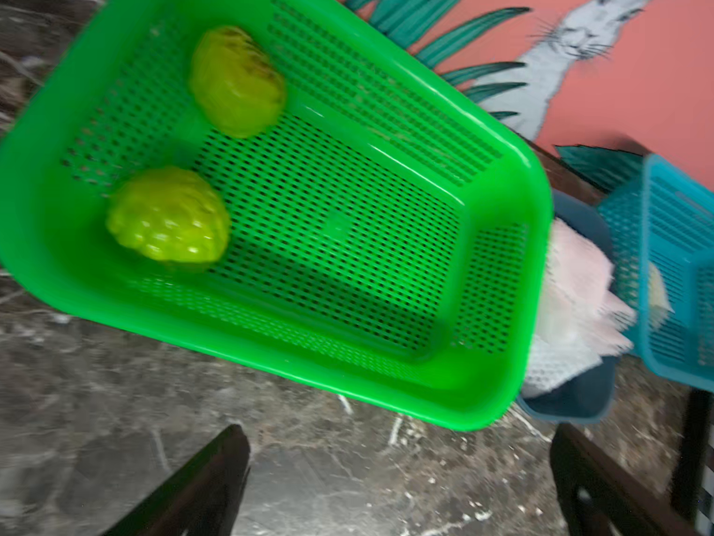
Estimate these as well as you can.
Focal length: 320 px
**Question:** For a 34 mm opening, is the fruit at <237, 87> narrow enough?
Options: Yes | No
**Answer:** No

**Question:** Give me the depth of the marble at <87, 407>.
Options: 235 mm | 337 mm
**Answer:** 235 mm

